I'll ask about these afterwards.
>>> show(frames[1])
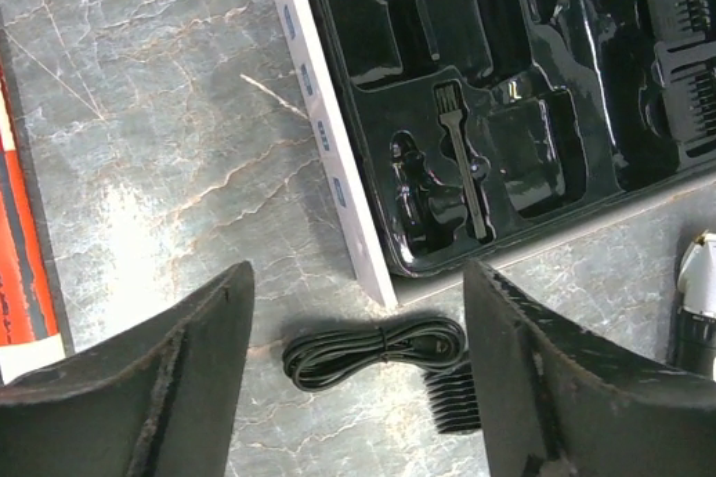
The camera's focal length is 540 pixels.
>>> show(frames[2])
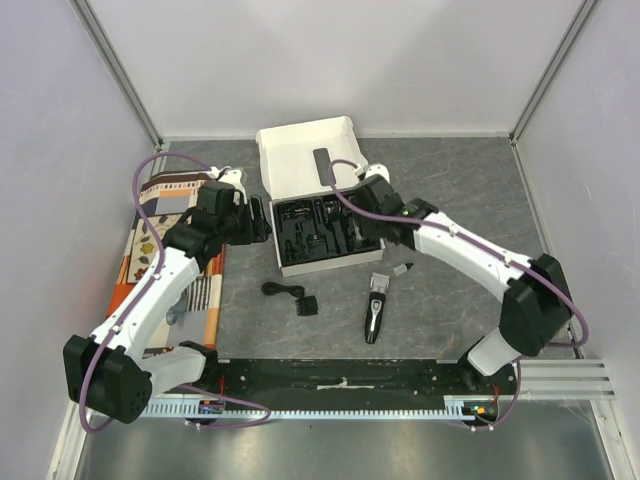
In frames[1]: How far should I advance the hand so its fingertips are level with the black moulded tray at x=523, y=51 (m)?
Along the gripper's pointing direction, the black moulded tray at x=523, y=51 lies ahead of the fingertips by 0.163 m.

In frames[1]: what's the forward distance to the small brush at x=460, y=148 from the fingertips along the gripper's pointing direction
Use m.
The forward offset of the small brush at x=460, y=148 from the gripper's fingertips along the gripper's pointing direction is 0.116 m.

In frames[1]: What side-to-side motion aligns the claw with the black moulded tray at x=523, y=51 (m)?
The left-right offset of the black moulded tray at x=523, y=51 with respect to the end effector is 0.086 m to the right.

